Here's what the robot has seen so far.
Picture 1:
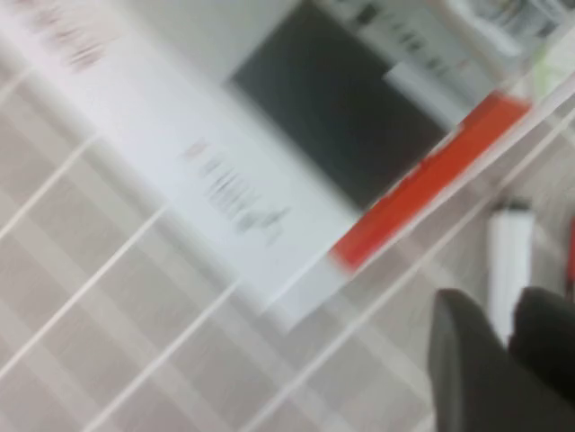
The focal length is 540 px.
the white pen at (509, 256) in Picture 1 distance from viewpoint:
8.6 inches.
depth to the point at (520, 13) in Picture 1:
7.9 inches.
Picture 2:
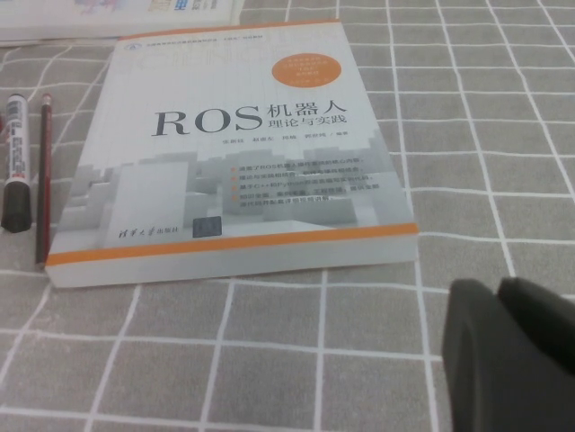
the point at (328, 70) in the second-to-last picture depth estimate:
8.4 inches.
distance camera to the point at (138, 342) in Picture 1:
9.6 inches.
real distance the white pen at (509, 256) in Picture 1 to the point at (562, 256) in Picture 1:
0.8 inches.
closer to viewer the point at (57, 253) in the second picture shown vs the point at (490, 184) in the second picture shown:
The point at (57, 253) in the second picture shown.
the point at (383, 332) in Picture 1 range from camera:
8.9 inches.
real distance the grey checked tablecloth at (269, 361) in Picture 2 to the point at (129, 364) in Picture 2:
2.6 inches.
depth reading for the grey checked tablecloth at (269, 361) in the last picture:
9.9 inches.
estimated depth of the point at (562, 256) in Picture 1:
8.4 inches.
